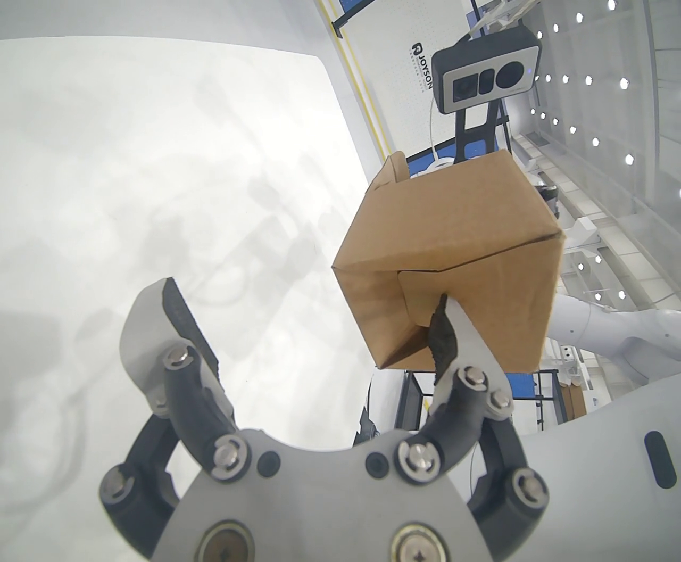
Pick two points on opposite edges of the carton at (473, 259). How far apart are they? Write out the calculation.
True size: about 8.4 cm
Edge pixels: (335, 256), (560, 262)
Size in pixels = sqrt((560 - 335)^2 + (262 - 256)^2) = 225 px
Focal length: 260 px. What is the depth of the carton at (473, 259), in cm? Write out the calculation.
Depth = focal length * true size / size in pixels = 260 * 8.4 / 225 = 9.7 cm
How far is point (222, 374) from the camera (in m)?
0.25
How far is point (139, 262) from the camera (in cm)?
19.9
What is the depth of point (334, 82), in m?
2.07
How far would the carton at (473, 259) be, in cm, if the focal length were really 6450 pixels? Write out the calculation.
Depth = focal length * true size / size in pixels = 6450 * 8.4 / 225 = 240.8 cm
